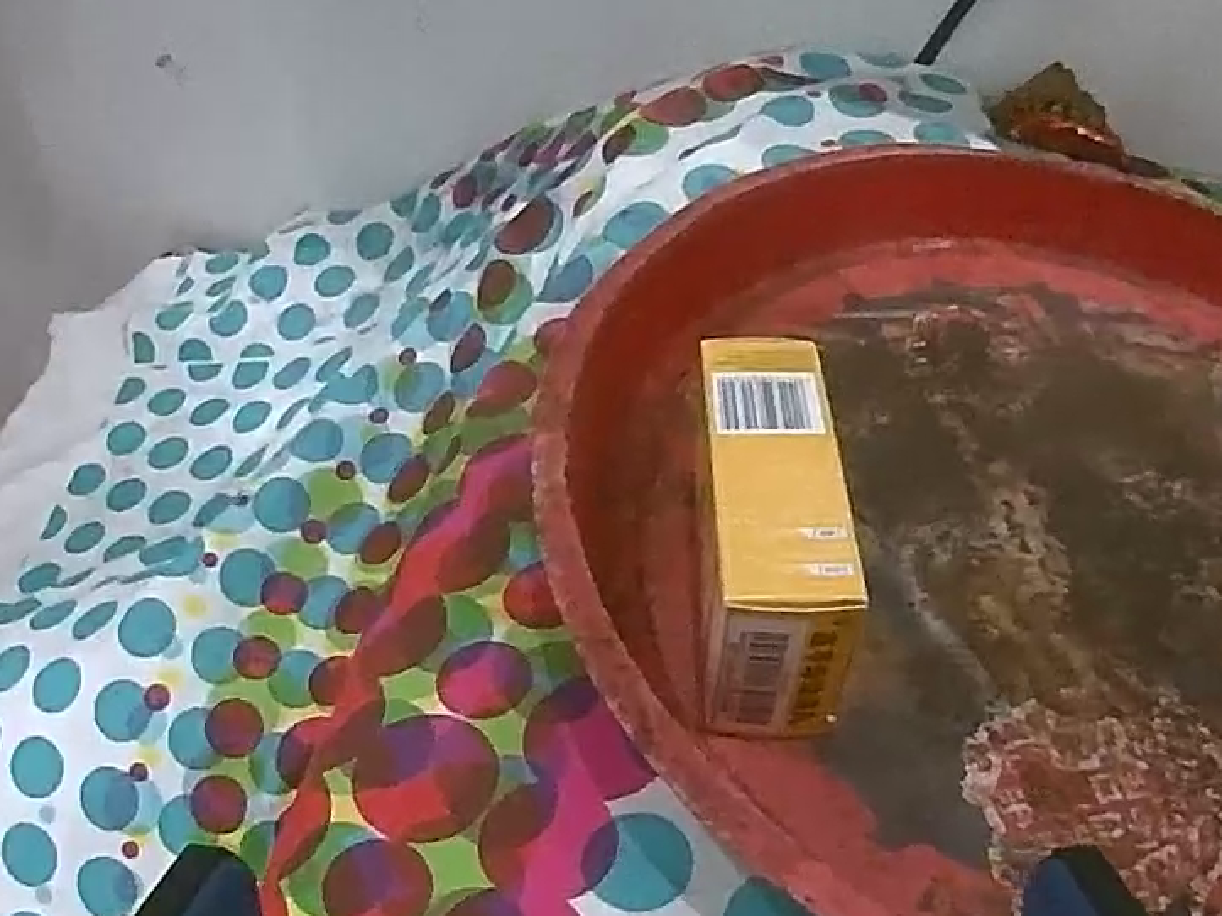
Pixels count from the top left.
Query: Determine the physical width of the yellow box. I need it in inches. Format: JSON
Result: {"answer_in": 1.2}
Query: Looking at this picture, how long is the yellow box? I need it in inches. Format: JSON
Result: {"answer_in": 3.9}
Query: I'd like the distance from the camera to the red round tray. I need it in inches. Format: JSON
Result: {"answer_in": 13.1}
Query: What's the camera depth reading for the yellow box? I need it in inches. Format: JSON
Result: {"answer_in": 8.4}
